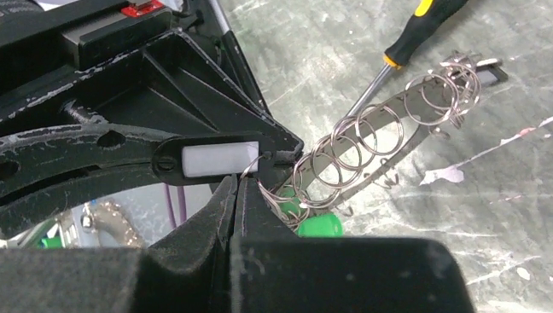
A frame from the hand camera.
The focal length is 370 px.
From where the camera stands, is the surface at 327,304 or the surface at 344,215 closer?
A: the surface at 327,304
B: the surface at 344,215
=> A
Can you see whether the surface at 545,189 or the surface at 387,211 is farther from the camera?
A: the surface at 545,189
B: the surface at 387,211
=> B
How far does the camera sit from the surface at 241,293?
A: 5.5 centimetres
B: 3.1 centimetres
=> B
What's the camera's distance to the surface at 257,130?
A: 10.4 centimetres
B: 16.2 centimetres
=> B
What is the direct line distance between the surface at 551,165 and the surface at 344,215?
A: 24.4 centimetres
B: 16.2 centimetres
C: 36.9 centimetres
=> B
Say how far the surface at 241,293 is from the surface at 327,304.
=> 0.7 centimetres
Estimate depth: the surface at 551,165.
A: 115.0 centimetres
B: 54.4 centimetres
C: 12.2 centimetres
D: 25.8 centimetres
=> D
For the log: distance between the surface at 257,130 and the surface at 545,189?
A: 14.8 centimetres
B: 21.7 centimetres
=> B
